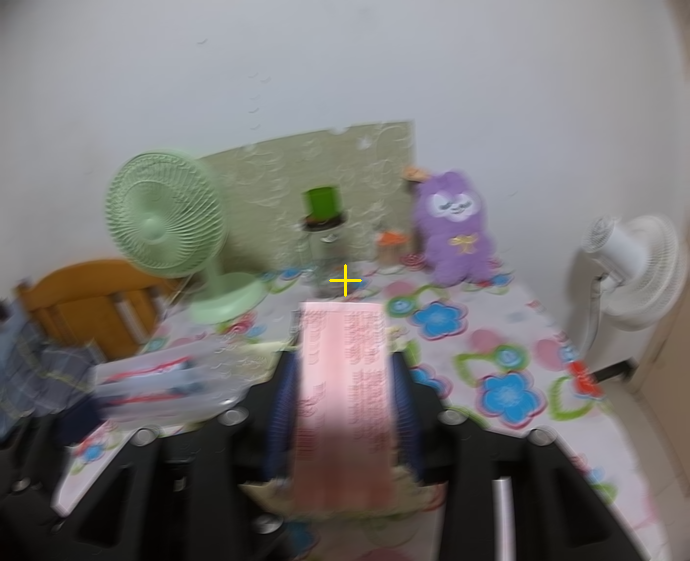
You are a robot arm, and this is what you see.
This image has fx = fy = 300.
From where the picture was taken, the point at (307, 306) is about 139 mm away.
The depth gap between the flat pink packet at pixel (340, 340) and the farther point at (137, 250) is 271 mm.
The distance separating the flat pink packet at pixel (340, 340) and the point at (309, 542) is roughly 211 mm.
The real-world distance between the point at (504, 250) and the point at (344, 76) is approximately 520 mm.
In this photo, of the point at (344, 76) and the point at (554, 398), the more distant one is the point at (344, 76).
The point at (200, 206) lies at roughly 387 mm from the camera.
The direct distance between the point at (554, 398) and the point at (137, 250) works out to 617 mm.
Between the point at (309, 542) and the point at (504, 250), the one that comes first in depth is the point at (309, 542).
